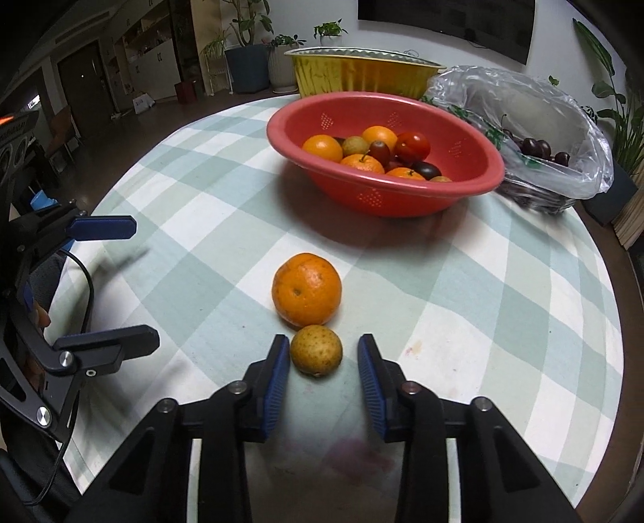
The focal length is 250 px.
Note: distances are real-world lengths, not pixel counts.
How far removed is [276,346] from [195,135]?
13.61 inches

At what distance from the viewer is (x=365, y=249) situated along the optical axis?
165 mm

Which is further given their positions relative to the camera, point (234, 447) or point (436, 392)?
point (436, 392)

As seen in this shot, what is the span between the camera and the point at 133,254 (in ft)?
0.55

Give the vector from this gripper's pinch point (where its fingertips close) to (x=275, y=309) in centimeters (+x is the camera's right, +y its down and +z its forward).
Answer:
(-2.9, -1.8, 1.2)

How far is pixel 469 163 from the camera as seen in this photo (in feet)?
0.58

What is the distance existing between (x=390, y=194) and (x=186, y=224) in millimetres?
162

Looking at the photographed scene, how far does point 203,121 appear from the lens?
0.32 meters

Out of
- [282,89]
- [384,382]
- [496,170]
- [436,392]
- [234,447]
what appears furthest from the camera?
[282,89]

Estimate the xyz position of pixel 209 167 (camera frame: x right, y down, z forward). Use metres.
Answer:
(-0.123, -0.121, 0.229)

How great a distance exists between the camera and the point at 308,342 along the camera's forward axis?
0.363 ft

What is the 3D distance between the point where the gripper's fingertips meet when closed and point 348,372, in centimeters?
1.8

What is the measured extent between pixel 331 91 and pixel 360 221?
0.21 metres

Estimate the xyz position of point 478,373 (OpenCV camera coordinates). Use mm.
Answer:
(91, 56, 117)

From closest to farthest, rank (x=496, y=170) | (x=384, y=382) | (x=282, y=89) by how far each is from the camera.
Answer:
1. (x=384, y=382)
2. (x=496, y=170)
3. (x=282, y=89)

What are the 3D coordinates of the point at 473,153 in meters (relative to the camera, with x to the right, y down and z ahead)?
(0.136, -0.113, 0.172)

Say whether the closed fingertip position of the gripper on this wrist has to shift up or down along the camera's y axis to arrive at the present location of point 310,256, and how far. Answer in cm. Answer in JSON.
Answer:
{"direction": "up", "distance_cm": 4.8}

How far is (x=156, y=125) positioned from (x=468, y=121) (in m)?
2.77

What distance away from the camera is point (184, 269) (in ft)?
0.52

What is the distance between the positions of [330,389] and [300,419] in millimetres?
22

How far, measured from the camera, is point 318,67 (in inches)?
8.85

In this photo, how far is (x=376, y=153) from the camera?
0.604 feet

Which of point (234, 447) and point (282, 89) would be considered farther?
point (282, 89)

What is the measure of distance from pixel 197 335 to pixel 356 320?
0.311ft

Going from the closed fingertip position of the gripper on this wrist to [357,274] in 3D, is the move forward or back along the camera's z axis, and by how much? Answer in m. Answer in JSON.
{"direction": "forward", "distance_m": 0.025}

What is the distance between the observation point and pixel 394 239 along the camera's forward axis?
0.560 ft

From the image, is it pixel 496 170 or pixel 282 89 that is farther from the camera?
pixel 282 89
